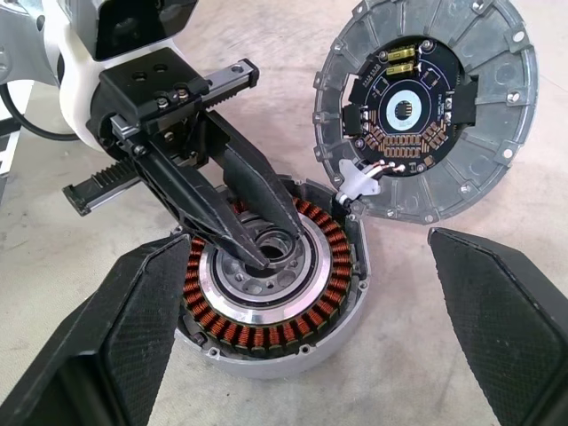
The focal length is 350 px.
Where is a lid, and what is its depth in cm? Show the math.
Pixel: (427, 83)
Endpoints: (314, 111), (533, 111)
Size in the image = 533 - 314 = 219 px
Physical size ≈ 8.6 cm
Distance from the camera = focal length × physical size / size in the image = 350 × 8.6 / 219 = 13.7 cm
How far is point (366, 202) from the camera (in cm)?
15.3
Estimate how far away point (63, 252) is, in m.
0.230
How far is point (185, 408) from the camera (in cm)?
16.6
